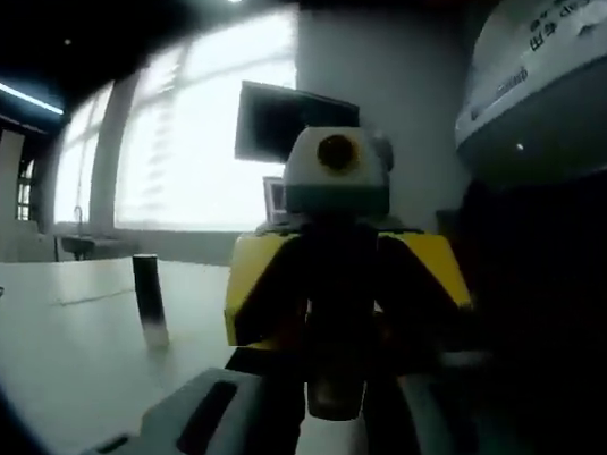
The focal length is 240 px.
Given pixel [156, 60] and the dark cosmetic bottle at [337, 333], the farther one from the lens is pixel [156, 60].
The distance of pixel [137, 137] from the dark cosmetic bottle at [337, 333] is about 2.37 m.
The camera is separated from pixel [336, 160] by 0.16 m.
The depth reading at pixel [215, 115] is 1.49 m.
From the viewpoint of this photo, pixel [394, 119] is 1.15 m away.
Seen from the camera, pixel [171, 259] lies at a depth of 1.53 m.
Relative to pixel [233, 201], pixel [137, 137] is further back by 0.27 m.
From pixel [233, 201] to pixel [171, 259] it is 0.66 m.
